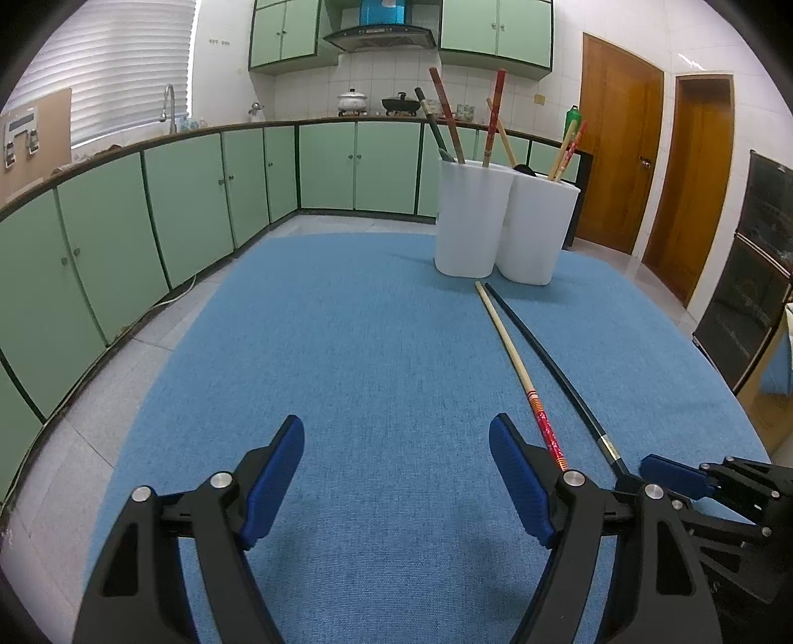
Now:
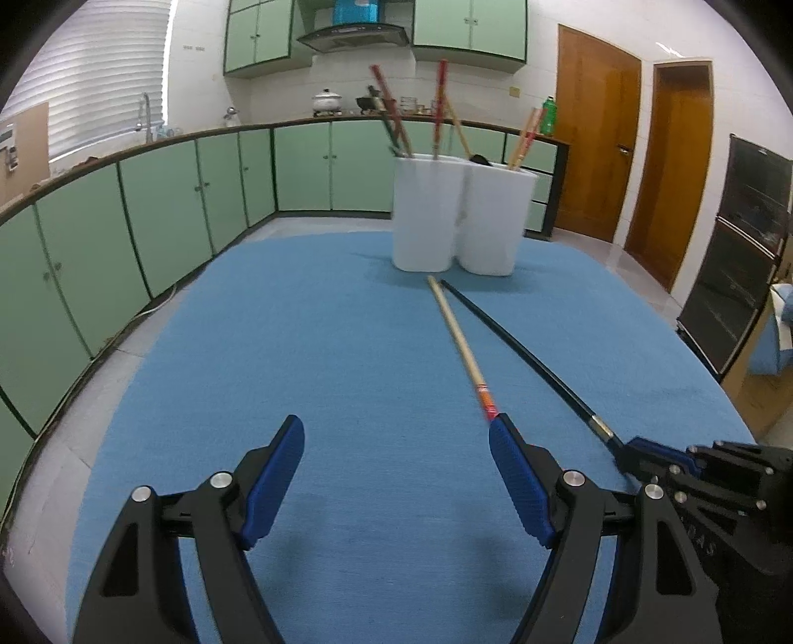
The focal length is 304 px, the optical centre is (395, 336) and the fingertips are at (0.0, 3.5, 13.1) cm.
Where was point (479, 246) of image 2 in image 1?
[520, 255]
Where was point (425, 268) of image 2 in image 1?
[466, 273]
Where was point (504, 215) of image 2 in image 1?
[546, 225]
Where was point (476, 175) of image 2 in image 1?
[522, 184]
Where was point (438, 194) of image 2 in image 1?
[486, 201]
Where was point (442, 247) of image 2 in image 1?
[486, 254]
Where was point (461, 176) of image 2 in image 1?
[509, 185]
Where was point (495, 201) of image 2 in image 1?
[539, 211]
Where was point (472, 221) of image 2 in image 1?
[514, 229]
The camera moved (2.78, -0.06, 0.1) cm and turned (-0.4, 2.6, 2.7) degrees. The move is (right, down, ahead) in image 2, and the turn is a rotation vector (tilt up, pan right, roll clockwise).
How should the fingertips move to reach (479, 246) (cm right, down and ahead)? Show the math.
In image 1: (520, 255)
Lens distortion: too large to triangulate
Estimated depth ≈ 30.8 cm
Right of the camera ≈ 9.0 cm
Down from the camera ≈ -9.6 cm
From the fingertips = (right, down, depth) - fingertips = (9.0, -9.6, 30.8) - (0.0, 3.5, 13.1) = (9.0, -13.1, 17.7) cm
Between the fingers? no
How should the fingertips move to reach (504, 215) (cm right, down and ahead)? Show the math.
In image 1: (546, 225)
Lens distortion: too large to triangulate
Estimated depth ≈ 27.8 cm
Right of the camera ≈ 11.1 cm
Down from the camera ≈ -12.2 cm
From the fingertips = (right, down, depth) - fingertips = (11.1, -12.2, 27.8) - (0.0, 3.5, 13.1) = (11.1, -15.7, 14.7) cm
Between the fingers? no
